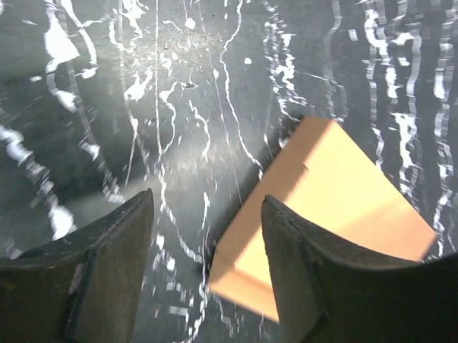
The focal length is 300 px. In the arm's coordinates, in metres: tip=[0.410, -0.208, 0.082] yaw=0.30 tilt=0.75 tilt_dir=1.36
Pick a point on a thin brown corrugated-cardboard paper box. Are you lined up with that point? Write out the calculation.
Thin brown corrugated-cardboard paper box: at (322, 175)
Where the gripper would land if lowered straight down: (167, 168)
Gap right in the picture ≈ 0.110 m
Gap up in the picture ≈ -0.009 m
Picture right, in the arm's axes = (cos(yaw), sin(yaw)) = (cos(0.30), sin(0.30)) = (0.955, 0.296)
Picture up, in the arm's axes = (-sin(yaw), cos(yaw)) = (-0.296, 0.955)
Move = gap right * picture right + gap up * picture up = 0.110 * (0.955, 0.296) + (-0.009) * (-0.296, 0.955) = (0.108, 0.024) m
Goal = tip + move = (0.410, -0.208) + (0.108, 0.024) = (0.518, -0.184) m
Distance to move = sqrt(0.108^2 + 0.024^2) = 0.111 m
Lined up (within 0.02 m)? 0.111 >= 0.02, so no
